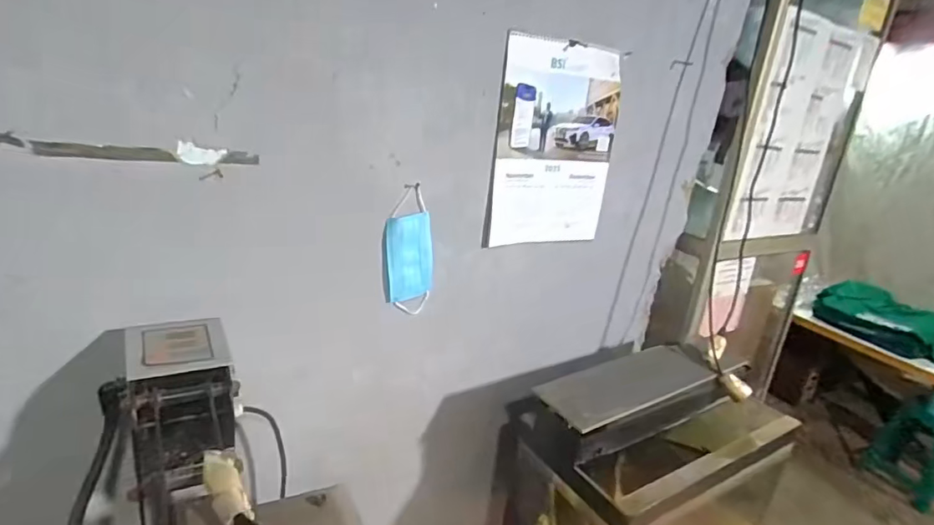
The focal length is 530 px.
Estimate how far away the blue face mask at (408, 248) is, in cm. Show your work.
Endpoints: (409, 184), (408, 314)
Real size ≈ 25.1 cm
Size in pixels = √((409 - 408)² + (314 - 184)²) = 130 px
Depth = focal length · real size / size in pixels = 530 · 25.1 / 130 = 102.3 cm
